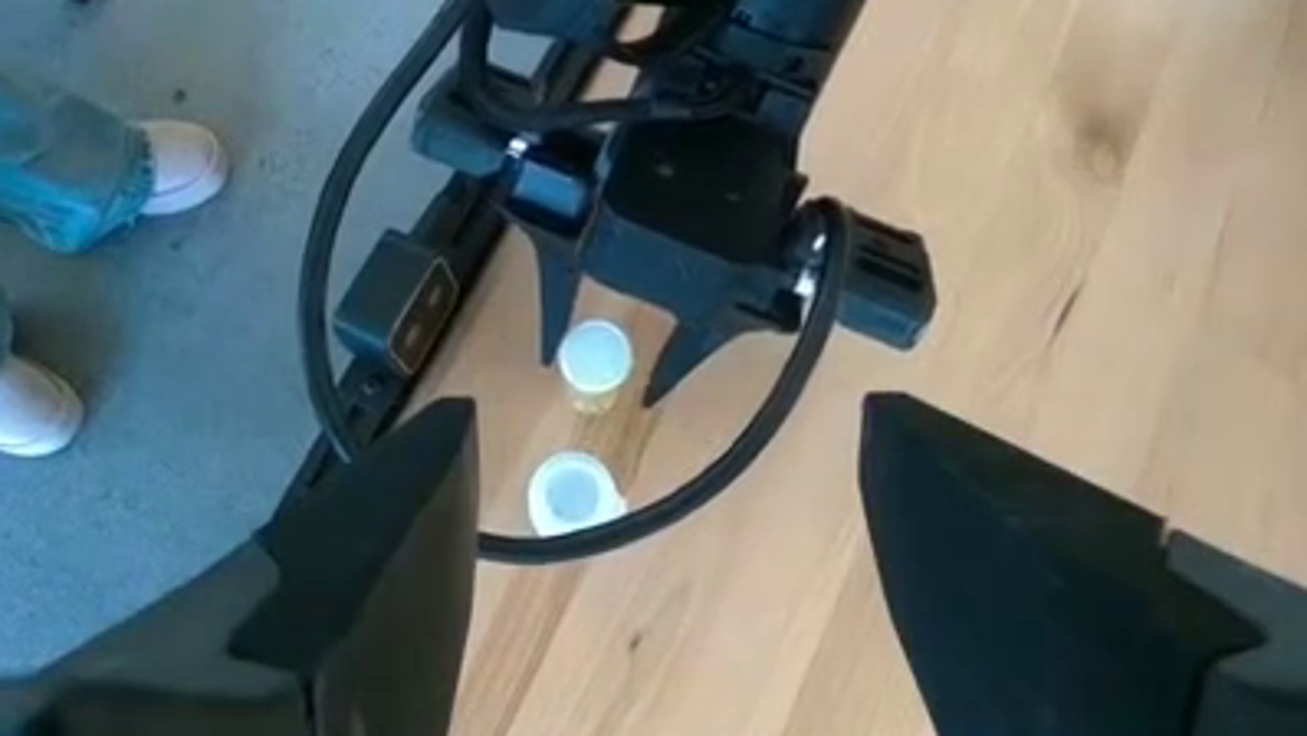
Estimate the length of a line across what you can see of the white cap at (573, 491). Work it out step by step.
Physical size ≈ 3.1 cm
Opposite edges: (530, 506), (611, 479)
Apparent size = √((611 - 530)² + (506 - 479)²) = 85 px
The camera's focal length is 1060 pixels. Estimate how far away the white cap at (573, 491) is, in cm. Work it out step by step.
Distance = focal length × physical size / apparent size = 1060 × 3.1 / 85 = 38.7 cm
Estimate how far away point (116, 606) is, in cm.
120.6
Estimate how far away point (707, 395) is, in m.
0.451
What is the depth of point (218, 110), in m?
1.422
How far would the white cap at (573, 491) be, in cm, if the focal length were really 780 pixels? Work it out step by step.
Distance = focal length × physical size / apparent size = 780 × 3.1 / 85 = 28.4 cm
